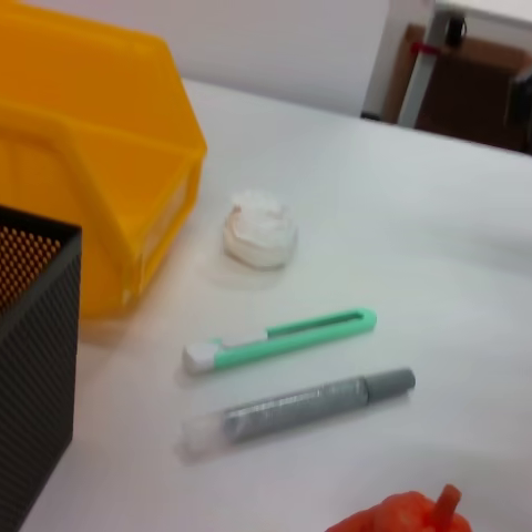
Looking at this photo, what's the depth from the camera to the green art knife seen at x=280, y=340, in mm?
It's 376 mm away.
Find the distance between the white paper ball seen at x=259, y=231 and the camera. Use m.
The camera is 0.442 m from the white paper ball seen at x=259, y=231.
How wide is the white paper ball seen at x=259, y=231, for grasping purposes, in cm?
Close to 5.0 cm.
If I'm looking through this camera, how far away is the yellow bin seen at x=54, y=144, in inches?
Around 11.7 in.
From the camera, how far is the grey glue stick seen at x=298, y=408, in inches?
Roughly 13.0 in.
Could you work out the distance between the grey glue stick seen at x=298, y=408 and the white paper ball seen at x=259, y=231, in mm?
About 148 mm apart.
